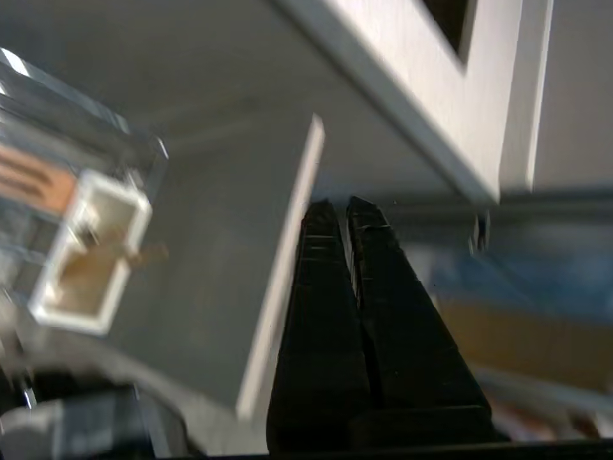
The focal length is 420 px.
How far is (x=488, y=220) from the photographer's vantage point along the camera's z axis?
0.64m

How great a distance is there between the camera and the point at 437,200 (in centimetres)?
62.9

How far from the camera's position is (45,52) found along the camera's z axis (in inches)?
20.57

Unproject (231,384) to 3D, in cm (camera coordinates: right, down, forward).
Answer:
(-7.2, 14.7, 39.4)

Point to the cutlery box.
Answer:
(87, 255)

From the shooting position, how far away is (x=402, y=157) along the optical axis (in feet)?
1.77

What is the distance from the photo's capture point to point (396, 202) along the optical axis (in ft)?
2.20

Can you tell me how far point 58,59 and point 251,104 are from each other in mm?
255

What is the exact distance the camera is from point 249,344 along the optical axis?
400mm

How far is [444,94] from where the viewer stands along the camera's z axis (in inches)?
19.15

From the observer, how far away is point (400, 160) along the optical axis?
0.55 meters

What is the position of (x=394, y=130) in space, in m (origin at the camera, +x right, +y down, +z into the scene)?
(0.103, -0.117, 0.488)
